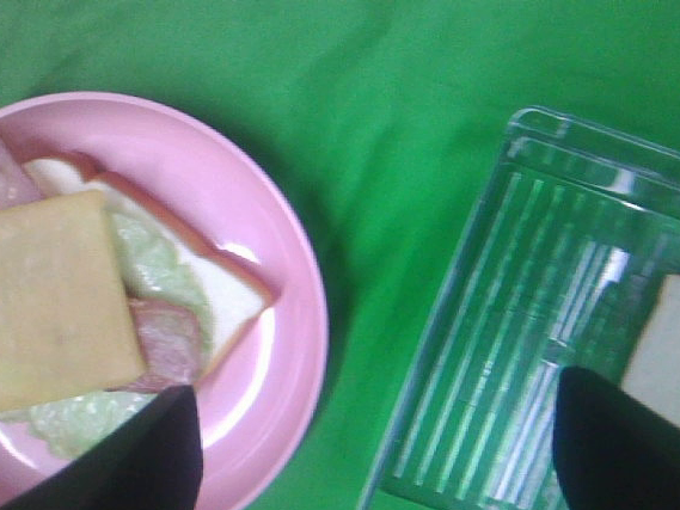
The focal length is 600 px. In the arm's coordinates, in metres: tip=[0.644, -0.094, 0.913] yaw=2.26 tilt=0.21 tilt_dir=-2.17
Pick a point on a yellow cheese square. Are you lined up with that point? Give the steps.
Yellow cheese square: pixel (59, 329)
Spot straight below the gripper: (377, 271)
Gap right in the picture ≈ -0.139 m
Gap up in the picture ≈ -0.022 m
Picture right, in the arm's axes = (cos(yaw), sin(yaw)) = (cos(2.26), sin(2.26)) = (-0.636, 0.772)
Picture up, in the arm's axes = (-sin(yaw), cos(yaw)) = (-0.772, -0.636)
Move = gap right · picture right + gap up · picture up = -0.139 · (-0.636, 0.772) + (-0.022) · (-0.772, -0.636) = (0.105, -0.093) m
Goal = tip + move = (0.644, -0.094) + (0.105, -0.093) = (0.749, -0.187) m
Length of the move = √(0.105² + (-0.093)²) = 0.140 m
Lined up (within 0.02 m)? 0.140 ≥ 0.02, so no
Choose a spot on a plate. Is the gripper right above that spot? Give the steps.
Plate: pixel (258, 400)
Spot straight below the gripper: (377, 271)
Gap right in the picture ≈ -0.057 m
Gap up in the picture ≈ -0.063 m
Picture right, in the arm's axes = (cos(yaw), sin(yaw)) = (cos(2.26), sin(2.26)) = (-0.636, 0.772)
Picture up, in the arm's axes = (-sin(yaw), cos(yaw)) = (-0.772, -0.636)
Move = gap right · picture right + gap up · picture up = -0.057 · (-0.636, 0.772) + (-0.063) · (-0.772, -0.636) = (0.085, -0.004) m
Goal = tip + move = (0.644, -0.094) + (0.085, -0.004) = (0.729, -0.098) m
Length of the move = √(0.085² + (-0.004)²) = 0.085 m
Lined up (within 0.02 m)? 0.085 ≥ 0.02, so no
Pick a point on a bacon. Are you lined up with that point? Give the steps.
Bacon: pixel (8, 188)
Spot straight below the gripper: (377, 271)
Gap right in the picture ≈ -0.159 m
Gap up in the picture ≈ 0.039 m
Picture right, in the arm's axes = (cos(yaw), sin(yaw)) = (cos(2.26), sin(2.26)) = (-0.636, 0.772)
Picture up, in the arm's axes = (-sin(yaw), cos(yaw)) = (-0.772, -0.636)
Move = gap right · picture right + gap up · picture up = -0.159 · (-0.636, 0.772) + 0.039 · (-0.772, -0.636) = (0.071, -0.148) m
Goal = tip + move = (0.644, -0.094) + (0.071, -0.148) = (0.715, -0.242) m
Length of the move = √(0.071² + (-0.148)²) = 0.164 m
Lined up (within 0.02 m)? 0.164 ≥ 0.02, so no
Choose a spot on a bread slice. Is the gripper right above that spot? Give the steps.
Bread slice: pixel (237, 295)
Spot straight below the gripper: (377, 271)
Gap right in the picture ≈ -0.064 m
Gap up in the picture ≈ -0.008 m
Picture right, in the arm's axes = (cos(yaw), sin(yaw)) = (cos(2.26), sin(2.26)) = (-0.636, 0.772)
Picture up, in the arm's axes = (-sin(yaw), cos(yaw)) = (-0.772, -0.636)
Move = gap right · picture right + gap up · picture up = -0.064 · (-0.636, 0.772) + (-0.008) · (-0.772, -0.636) = (0.047, -0.044) m
Goal = tip + move = (0.644, -0.094) + (0.047, -0.044) = (0.691, -0.138) m
Length of the move = √(0.047² + (-0.044)²) = 0.064 m
Lined up (within 0.02 m)? 0.064 ≥ 0.02, so no
